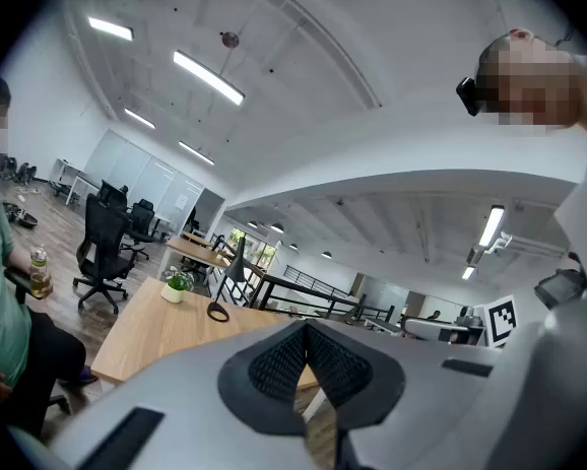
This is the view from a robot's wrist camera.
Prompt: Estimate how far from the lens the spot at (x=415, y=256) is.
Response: The estimated depth of the spot at (x=415, y=256) from the camera is 481 cm.

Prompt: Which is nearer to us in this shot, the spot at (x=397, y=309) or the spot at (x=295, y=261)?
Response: Depth-wise, of the spot at (x=397, y=309) and the spot at (x=295, y=261), the nearer is the spot at (x=397, y=309).

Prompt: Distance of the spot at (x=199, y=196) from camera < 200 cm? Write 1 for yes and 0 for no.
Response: 0

